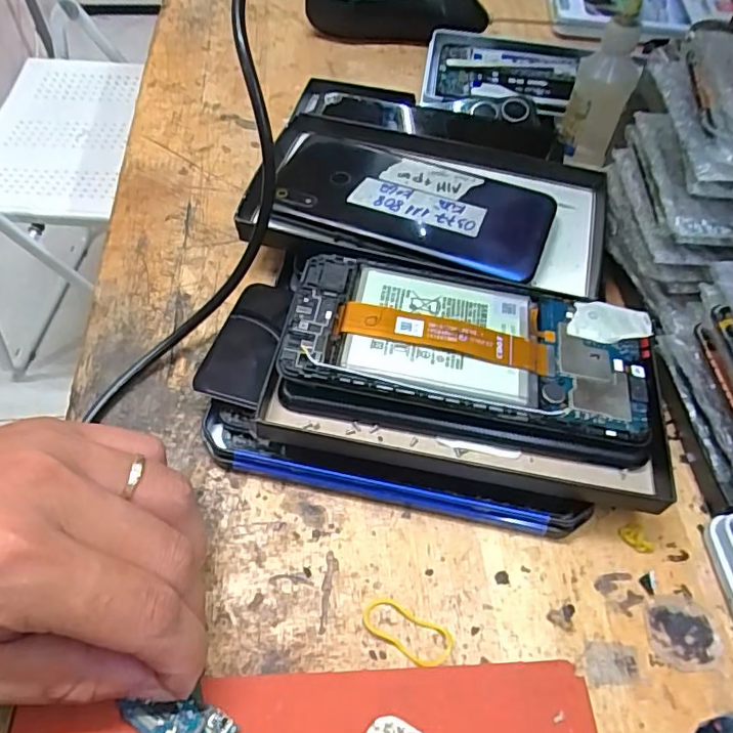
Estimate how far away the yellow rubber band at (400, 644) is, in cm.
22.7
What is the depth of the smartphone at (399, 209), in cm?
31.9
